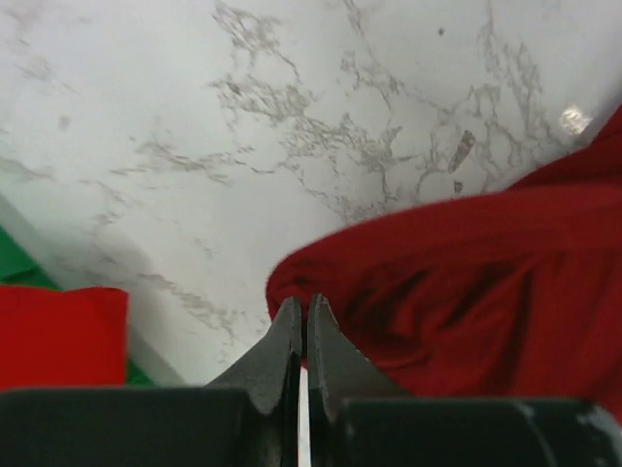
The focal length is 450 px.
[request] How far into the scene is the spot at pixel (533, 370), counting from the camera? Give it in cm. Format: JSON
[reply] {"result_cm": 27.4}
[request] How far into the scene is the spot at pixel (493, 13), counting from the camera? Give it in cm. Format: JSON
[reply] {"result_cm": 26.1}
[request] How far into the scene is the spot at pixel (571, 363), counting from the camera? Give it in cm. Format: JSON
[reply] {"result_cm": 27.1}
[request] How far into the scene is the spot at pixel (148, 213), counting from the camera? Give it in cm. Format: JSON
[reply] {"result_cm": 34.2}
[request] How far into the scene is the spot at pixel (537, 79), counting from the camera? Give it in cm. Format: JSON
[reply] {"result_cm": 26.0}
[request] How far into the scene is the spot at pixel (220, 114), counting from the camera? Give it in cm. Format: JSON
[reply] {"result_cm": 31.5}
